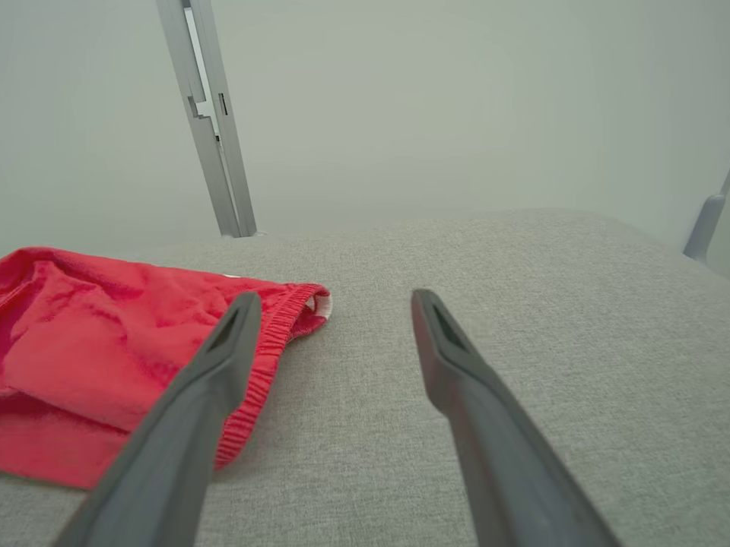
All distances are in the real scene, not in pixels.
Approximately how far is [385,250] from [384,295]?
8.4 cm

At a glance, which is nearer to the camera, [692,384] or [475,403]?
[475,403]

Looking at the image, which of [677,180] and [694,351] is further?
[677,180]

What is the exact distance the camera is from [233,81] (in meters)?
0.603

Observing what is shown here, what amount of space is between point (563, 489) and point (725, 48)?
0.950 metres

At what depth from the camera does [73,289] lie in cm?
25.6

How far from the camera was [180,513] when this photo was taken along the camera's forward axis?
5.7cm

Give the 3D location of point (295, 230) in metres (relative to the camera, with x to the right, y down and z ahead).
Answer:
(-0.142, -0.088, 0.757)

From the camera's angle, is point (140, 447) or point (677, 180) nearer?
point (140, 447)

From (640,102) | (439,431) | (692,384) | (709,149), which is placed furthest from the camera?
(709,149)

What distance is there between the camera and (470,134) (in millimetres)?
700

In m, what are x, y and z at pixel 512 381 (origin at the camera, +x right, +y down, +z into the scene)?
(0.089, 0.066, 0.241)

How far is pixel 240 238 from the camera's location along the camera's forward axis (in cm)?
42.8

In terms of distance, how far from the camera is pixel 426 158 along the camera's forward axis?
0.712m

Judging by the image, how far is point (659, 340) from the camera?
0.272m

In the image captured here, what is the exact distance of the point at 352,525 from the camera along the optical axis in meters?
0.172

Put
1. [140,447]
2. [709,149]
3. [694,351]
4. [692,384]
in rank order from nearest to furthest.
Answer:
[140,447]
[692,384]
[694,351]
[709,149]

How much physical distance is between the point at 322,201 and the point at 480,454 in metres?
0.693

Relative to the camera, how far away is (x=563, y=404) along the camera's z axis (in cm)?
22.7

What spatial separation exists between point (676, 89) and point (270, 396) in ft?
2.857

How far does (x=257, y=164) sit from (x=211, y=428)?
672 millimetres

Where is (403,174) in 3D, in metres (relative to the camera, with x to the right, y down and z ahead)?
(0.071, -0.188, 0.723)

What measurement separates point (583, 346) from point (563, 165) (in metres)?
0.597
